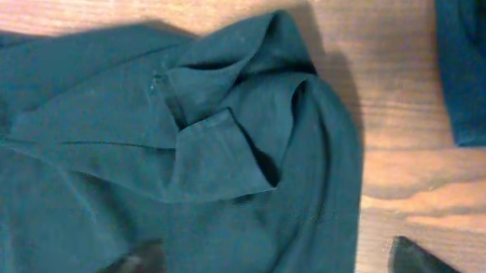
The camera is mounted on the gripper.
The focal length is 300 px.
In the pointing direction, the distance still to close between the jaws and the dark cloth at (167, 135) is 15.7 centimeters.
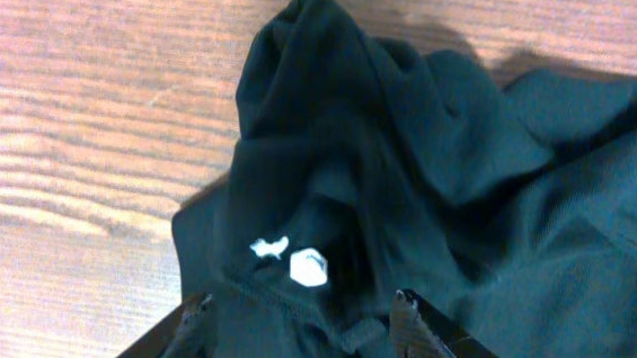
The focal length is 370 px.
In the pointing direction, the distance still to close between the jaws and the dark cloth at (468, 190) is 10.5 centimeters.
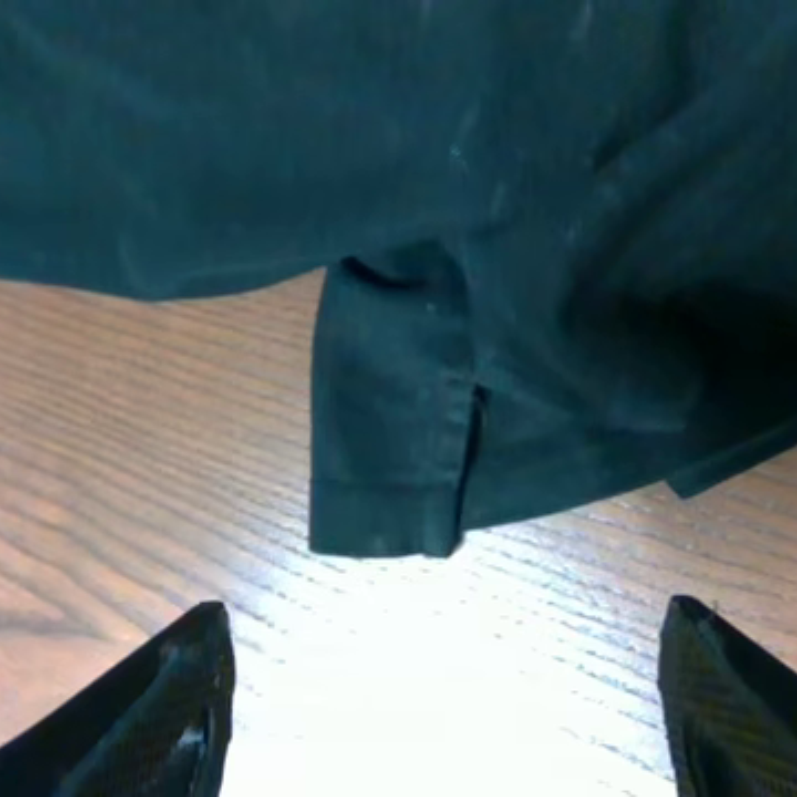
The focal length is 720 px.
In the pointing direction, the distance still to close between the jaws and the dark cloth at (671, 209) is 9.0 centimeters.
